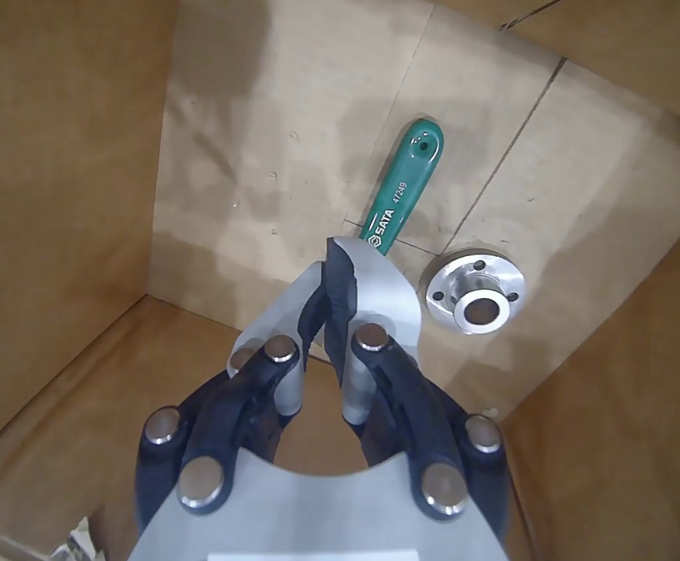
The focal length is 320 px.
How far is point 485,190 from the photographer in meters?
0.167

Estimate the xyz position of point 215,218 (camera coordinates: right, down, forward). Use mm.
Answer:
(-77, -38, 193)

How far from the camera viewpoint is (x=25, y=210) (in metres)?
0.109

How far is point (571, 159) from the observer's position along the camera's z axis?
0.154m

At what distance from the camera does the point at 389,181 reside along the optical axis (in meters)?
0.163

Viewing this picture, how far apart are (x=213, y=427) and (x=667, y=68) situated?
17.3 cm

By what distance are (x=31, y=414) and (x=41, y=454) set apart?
21 millimetres

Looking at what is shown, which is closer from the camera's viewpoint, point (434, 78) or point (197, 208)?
point (434, 78)

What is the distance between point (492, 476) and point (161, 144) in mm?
207

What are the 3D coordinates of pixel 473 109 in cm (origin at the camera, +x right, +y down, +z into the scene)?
(6.3, -8.1, 14.8)

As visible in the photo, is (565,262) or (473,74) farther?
(565,262)

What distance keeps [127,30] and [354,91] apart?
0.099m

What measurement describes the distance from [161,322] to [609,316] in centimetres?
28.9

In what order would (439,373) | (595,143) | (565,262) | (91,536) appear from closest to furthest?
(91,536) < (595,143) < (565,262) < (439,373)

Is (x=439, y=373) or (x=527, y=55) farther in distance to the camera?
(x=439, y=373)

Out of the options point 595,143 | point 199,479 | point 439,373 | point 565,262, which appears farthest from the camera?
point 439,373

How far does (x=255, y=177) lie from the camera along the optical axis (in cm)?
17.8

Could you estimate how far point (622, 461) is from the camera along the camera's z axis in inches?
6.23

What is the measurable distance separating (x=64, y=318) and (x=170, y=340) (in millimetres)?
65

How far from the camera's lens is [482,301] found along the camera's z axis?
0.181 meters

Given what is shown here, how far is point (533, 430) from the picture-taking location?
0.220 metres

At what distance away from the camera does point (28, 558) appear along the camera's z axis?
11.0cm

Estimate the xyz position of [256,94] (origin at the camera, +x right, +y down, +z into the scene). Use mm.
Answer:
(-43, -93, 155)
